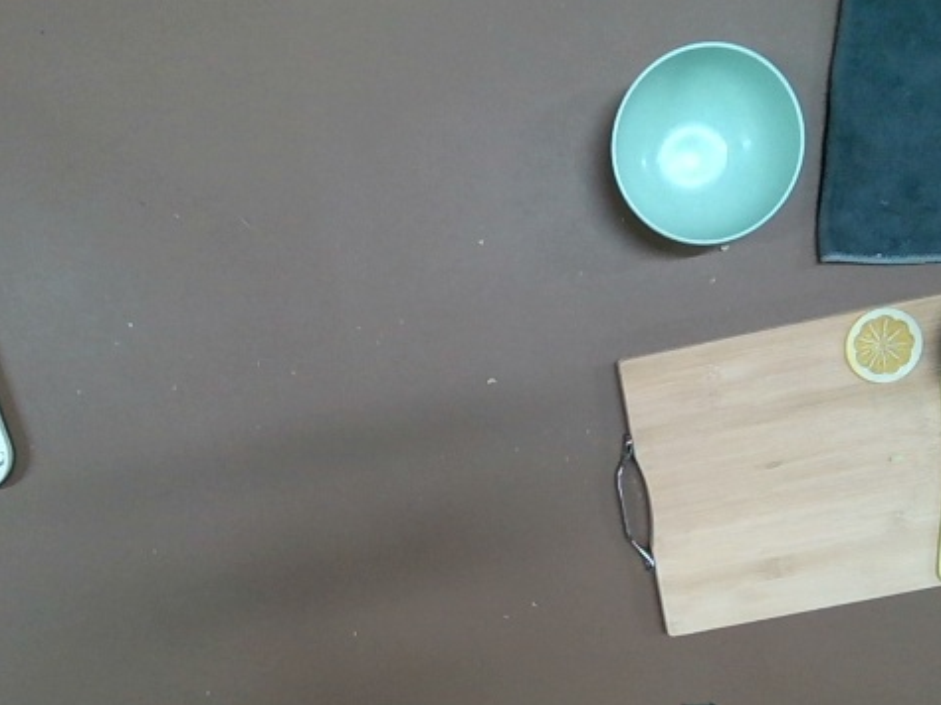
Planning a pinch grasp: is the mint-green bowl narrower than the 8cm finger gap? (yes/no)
No.
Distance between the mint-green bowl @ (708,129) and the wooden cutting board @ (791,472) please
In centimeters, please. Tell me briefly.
Looks like 27.1cm.
